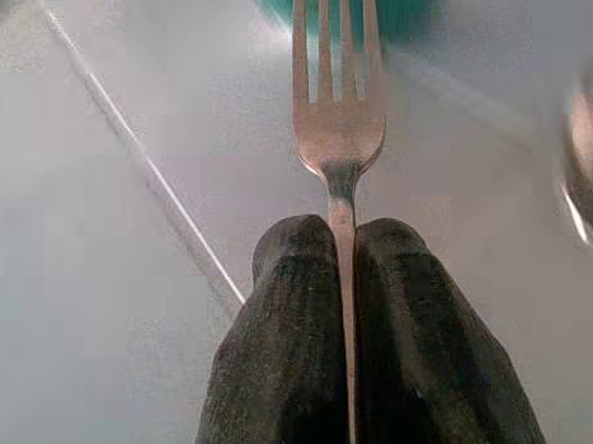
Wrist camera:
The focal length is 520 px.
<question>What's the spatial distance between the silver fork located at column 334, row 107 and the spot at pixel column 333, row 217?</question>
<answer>~29mm.</answer>
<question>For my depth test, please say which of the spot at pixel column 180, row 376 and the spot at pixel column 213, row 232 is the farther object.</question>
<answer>The spot at pixel column 213, row 232.</answer>
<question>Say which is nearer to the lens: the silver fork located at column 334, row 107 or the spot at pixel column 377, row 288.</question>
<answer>The spot at pixel column 377, row 288.</answer>
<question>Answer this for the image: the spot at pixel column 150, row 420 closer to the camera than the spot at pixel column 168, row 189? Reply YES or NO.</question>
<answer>YES.</answer>
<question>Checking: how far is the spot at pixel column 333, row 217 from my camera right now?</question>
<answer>~106mm.</answer>
